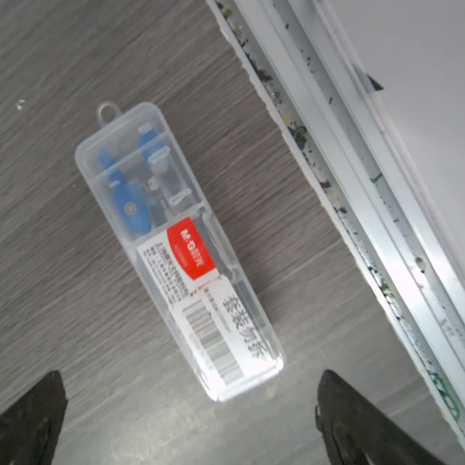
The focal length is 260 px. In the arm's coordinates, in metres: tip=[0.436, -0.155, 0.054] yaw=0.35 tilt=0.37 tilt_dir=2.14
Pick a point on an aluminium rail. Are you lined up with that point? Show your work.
Aluminium rail: pixel (360, 202)
Where the gripper would land: (195, 347)
Offset right in the picture ≈ 0.082 m
Offset up in the picture ≈ 0.061 m
Picture right, in the arm's axes = (cos(yaw), sin(yaw)) = (cos(0.35), sin(0.35)) = (0.939, 0.343)
Picture up, in the arm's axes = (-sin(yaw), cos(yaw)) = (-0.343, 0.939)
Move = offset right · picture right + offset up · picture up = 0.082 · (0.939, 0.343) + 0.061 · (-0.343, 0.939) = (0.056, 0.085) m
New position = tip + move = (0.436, -0.155) + (0.056, 0.085) = (0.492, -0.070) m
Distance to move = √(0.056² + 0.085²) = 0.102 m
Lined up (within 0.02 m)? 0.102 ≥ 0.02, so no
